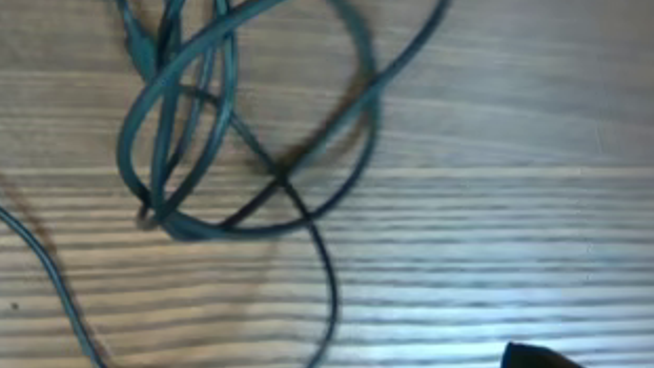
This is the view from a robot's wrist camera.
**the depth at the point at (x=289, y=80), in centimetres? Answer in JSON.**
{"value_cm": 24.8}

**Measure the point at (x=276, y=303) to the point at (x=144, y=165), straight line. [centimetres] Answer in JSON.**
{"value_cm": 7.7}

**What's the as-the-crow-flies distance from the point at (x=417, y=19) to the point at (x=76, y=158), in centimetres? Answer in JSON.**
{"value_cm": 13.3}

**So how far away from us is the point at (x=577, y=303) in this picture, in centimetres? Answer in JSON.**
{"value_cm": 31.2}

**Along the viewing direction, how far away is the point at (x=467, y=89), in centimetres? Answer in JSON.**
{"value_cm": 26.9}

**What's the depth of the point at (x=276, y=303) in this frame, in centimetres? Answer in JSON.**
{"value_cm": 27.3}

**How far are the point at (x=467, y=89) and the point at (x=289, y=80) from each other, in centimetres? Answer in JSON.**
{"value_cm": 6.9}

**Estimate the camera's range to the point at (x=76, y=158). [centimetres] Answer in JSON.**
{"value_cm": 23.4}

